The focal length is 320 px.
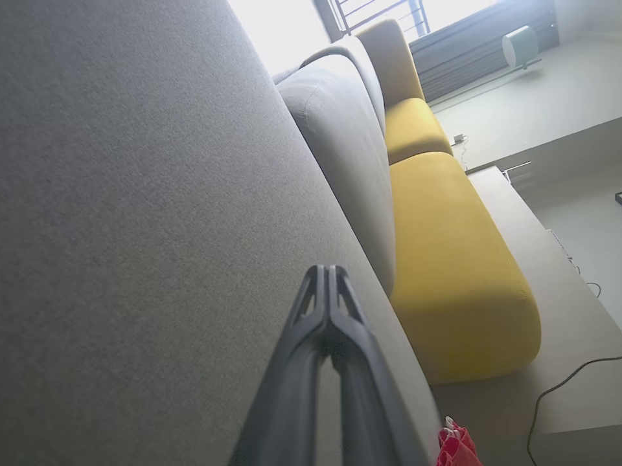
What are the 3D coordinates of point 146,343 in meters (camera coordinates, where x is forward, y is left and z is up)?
(0.155, 0.080, -0.054)

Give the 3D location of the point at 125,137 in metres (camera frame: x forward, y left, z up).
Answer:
(0.177, 0.101, 0.052)

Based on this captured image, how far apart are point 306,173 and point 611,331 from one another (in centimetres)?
103.7

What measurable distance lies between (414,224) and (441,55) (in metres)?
3.035

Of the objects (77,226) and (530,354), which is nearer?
(77,226)

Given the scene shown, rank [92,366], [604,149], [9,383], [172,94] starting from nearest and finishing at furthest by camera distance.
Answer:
[9,383] < [92,366] < [172,94] < [604,149]

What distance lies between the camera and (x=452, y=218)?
3.622 feet

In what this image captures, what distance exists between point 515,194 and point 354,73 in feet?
3.315

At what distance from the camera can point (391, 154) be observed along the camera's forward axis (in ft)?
6.060

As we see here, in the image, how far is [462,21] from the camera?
3.161 meters

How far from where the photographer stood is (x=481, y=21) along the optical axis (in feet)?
10.267

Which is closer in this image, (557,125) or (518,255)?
(518,255)

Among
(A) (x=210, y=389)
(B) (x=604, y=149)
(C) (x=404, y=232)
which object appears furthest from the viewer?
(B) (x=604, y=149)

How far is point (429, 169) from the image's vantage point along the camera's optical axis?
4.919 ft

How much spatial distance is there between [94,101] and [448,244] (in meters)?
1.000

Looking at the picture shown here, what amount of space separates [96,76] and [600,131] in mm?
2361

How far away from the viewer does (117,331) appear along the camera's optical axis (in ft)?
0.475

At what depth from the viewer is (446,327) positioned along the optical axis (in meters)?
0.824

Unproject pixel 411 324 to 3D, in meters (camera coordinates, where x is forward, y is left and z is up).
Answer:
(0.848, -0.277, -0.252)

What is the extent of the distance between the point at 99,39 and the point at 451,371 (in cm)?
102.4

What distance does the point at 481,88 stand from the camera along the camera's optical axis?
310.7 centimetres

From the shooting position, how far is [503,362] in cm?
84.0

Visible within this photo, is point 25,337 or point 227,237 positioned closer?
point 25,337
